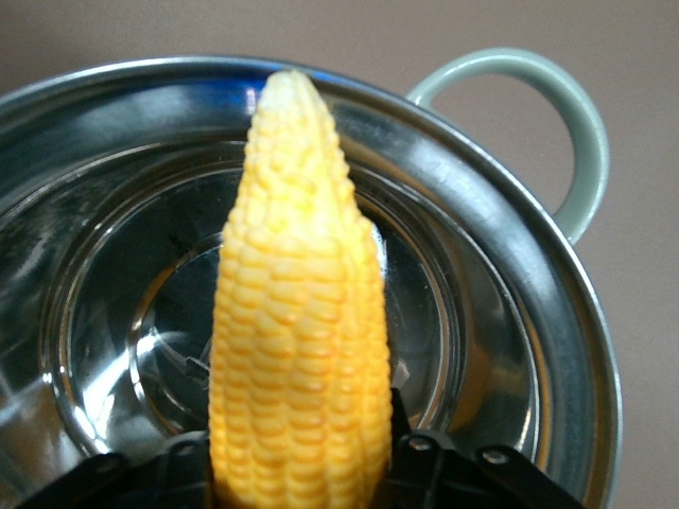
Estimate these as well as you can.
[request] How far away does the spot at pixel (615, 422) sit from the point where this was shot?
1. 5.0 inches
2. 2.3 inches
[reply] 1
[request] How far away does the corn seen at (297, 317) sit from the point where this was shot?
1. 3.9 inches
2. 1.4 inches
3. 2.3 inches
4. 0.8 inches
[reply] 1
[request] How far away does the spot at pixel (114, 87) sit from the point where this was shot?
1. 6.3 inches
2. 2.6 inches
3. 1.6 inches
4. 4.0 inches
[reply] 4
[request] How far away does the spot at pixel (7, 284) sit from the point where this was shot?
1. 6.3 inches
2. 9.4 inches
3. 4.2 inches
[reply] 1
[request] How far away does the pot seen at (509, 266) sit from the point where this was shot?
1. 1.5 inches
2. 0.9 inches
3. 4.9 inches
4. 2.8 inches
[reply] 3
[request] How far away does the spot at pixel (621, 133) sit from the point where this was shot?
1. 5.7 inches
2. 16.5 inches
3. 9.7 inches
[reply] 3
